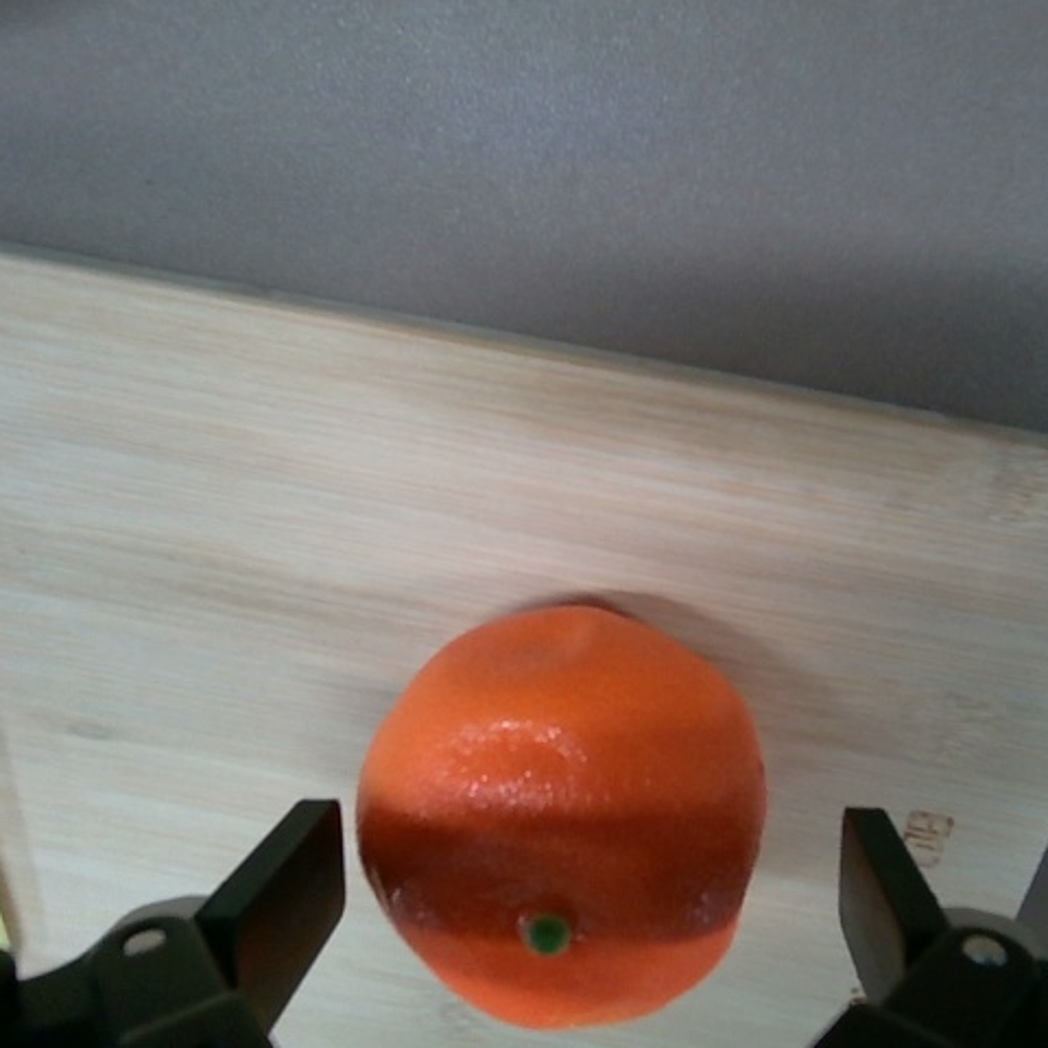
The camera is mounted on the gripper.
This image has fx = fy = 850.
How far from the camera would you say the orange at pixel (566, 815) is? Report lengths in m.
Roughly 0.13 m
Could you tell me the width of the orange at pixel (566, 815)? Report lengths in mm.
Roughly 70 mm
